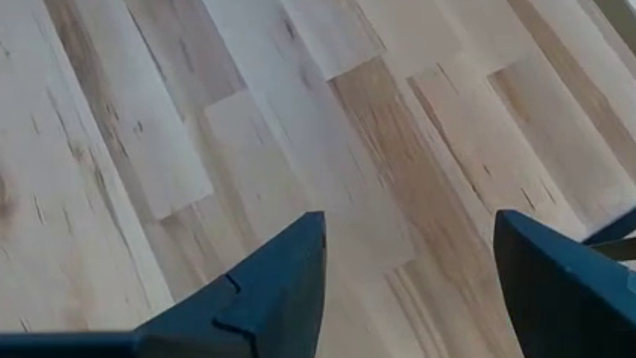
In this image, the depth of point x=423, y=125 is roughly 28.9 cm.
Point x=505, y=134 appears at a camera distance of 28.6 cm.
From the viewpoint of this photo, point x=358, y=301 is 26.9 cm away.
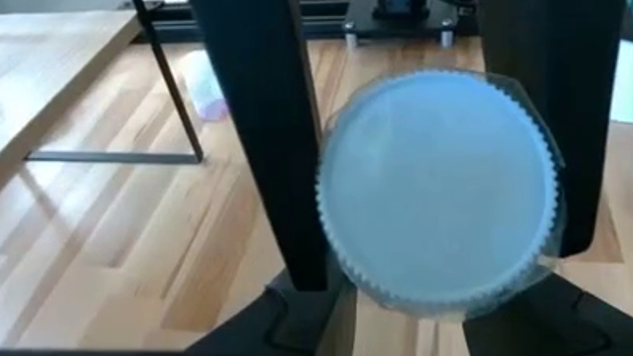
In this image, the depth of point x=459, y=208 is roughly 6.2 cm.
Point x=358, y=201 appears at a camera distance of 6.5 cm.
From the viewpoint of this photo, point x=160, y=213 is 44.6 cm away.
